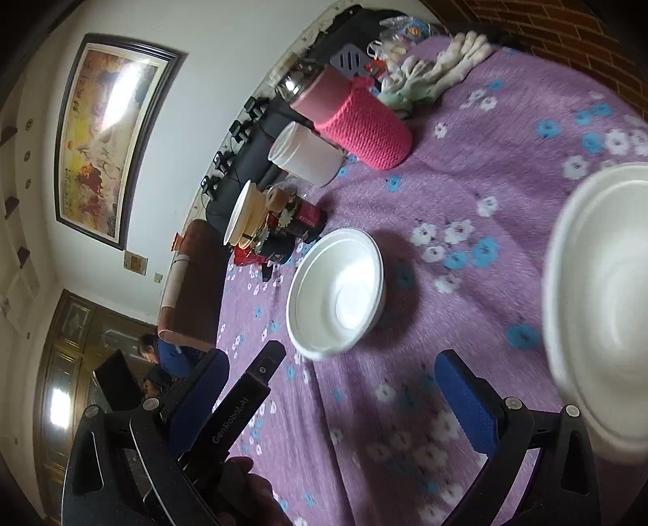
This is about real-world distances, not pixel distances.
how far away is the spot at pixel (342,305) from the spot at pixel (490,258)
Answer in a sentence. -> The straight-line distance between the spot at pixel (490,258) and the spot at pixel (342,305) is 16.5 cm.
how far away is the spot at pixel (375,324) from the spot at pixel (148,126)
Answer in a sentence. -> The vector from the spot at pixel (148,126) to the spot at pixel (375,324) has a length of 188.4 cm.
whats closer to the camera the spot at pixel (177,89) or the spot at pixel (375,324)
Answer in a sentence. -> When the spot at pixel (177,89) and the spot at pixel (375,324) are compared by distance to the camera, the closer is the spot at pixel (375,324).
Report the point-to-point distance between the spot at pixel (177,89) and the spot at pixel (220,427). Answer in a sentence. -> Measured point to point, the spot at pixel (177,89) and the spot at pixel (220,427) are 177.8 cm apart.
What's nearer the camera in this picture, the spot at pixel (490,258) or the spot at pixel (342,305)? Answer in a sentence. -> When the spot at pixel (490,258) and the spot at pixel (342,305) are compared by distance to the camera, the closer is the spot at pixel (490,258).
Relative to the camera, is the spot at pixel (148,126) nearer than the spot at pixel (378,195)? -> no
